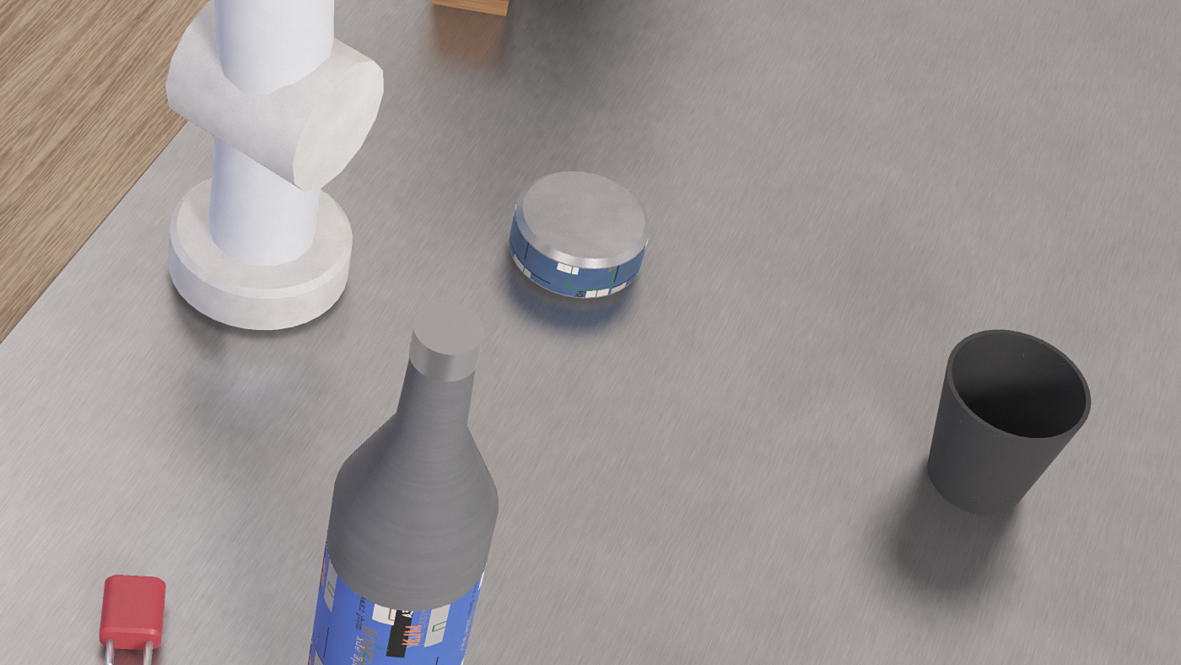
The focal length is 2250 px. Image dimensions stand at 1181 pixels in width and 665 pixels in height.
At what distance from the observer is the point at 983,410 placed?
1356 mm

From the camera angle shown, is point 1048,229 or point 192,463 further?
point 1048,229

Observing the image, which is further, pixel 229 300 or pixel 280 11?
pixel 229 300

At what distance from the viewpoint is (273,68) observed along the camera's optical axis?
1202 mm

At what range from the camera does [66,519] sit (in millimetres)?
1215

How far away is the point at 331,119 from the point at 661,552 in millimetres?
305

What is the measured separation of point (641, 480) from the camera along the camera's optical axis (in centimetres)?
130.4

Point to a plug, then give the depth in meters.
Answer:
(132,614), 1.159 meters

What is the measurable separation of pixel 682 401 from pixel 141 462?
1.060ft

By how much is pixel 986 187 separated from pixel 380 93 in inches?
18.52

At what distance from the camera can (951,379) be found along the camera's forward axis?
1286mm

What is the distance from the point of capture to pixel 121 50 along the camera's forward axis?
2680 millimetres

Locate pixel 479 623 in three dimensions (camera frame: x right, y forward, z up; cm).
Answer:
(-6.0, 121.6, -15.7)

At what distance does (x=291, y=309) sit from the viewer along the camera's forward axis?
132.0cm

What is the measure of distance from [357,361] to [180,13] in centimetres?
151.7

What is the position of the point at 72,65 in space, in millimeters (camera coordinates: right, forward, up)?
(-609, 2647, 314)

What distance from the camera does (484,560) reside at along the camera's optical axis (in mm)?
1041

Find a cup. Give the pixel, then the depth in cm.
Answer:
(1011,402), 134.8 cm

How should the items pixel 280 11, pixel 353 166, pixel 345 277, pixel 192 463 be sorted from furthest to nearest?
pixel 353 166 > pixel 345 277 > pixel 192 463 > pixel 280 11
